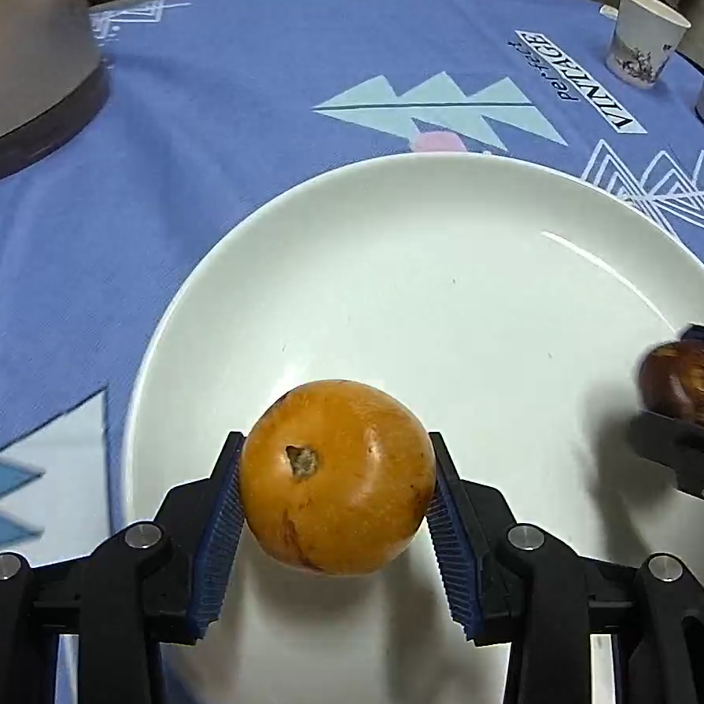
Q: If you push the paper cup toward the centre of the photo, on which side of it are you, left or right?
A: right
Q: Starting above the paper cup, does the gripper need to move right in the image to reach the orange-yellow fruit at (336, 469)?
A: no
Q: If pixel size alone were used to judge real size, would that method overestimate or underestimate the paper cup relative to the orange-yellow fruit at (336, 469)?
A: underestimate
